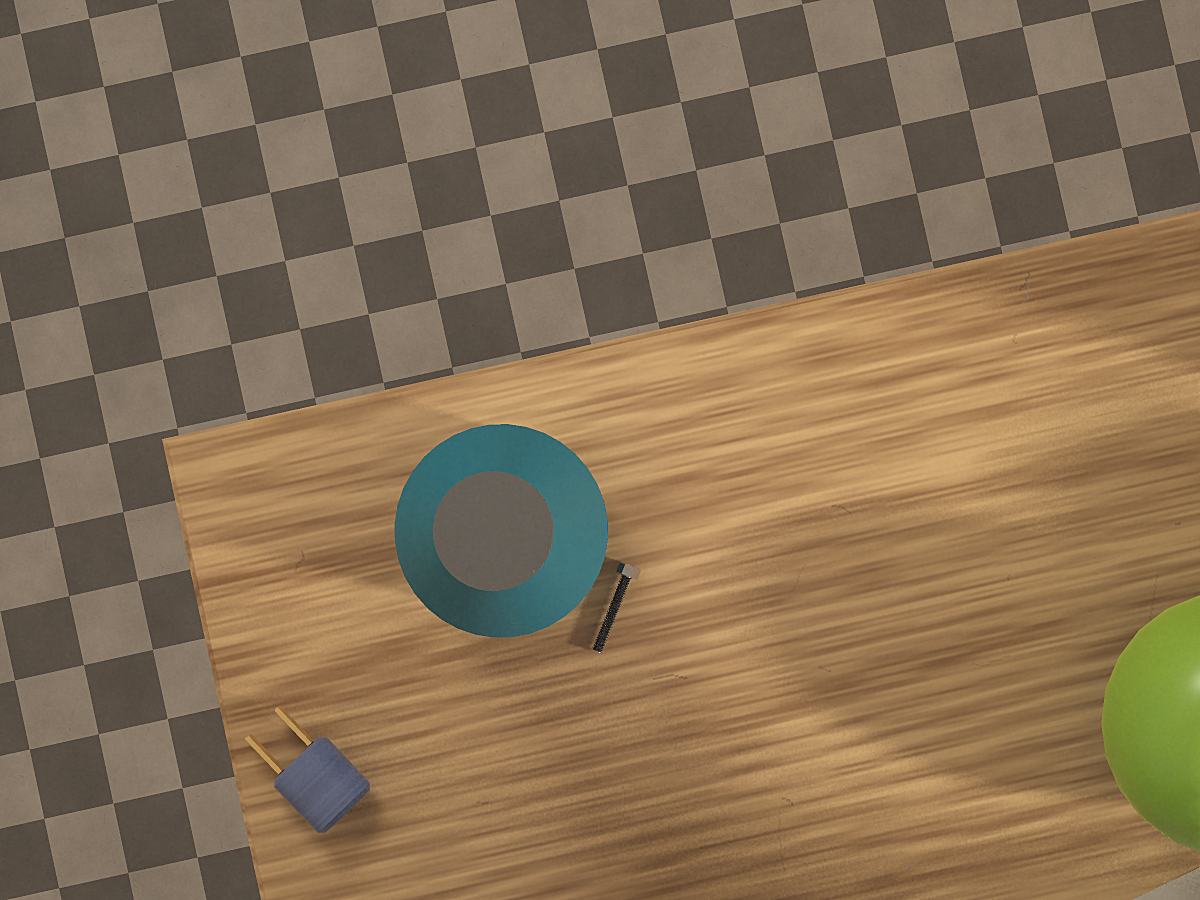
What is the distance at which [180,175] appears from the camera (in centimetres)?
162.9

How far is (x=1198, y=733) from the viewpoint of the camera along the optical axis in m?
0.671

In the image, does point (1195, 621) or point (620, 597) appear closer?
point (1195, 621)

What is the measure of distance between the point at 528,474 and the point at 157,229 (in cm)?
107.1

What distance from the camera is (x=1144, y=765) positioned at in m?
0.683

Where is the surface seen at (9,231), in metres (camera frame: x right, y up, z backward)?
(-0.411, 0.152, -1.628)

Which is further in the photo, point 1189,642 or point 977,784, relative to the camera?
point 977,784

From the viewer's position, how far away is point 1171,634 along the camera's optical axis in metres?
0.688

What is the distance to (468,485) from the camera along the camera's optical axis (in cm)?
58.5

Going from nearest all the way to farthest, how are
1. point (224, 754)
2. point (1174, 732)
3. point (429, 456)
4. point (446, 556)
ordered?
point (446, 556)
point (429, 456)
point (1174, 732)
point (224, 754)

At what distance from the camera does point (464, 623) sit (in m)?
0.628

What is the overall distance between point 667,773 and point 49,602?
0.967 metres

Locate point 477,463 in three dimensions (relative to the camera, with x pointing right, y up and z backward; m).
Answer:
(-0.032, -0.004, -0.613)

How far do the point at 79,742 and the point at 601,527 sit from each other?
1066 mm

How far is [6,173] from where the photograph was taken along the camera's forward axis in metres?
1.629

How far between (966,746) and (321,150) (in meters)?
0.989

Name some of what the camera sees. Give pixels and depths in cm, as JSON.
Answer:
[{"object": "plug", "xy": [316, 779], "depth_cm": 72.3}]

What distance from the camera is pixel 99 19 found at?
1632 mm
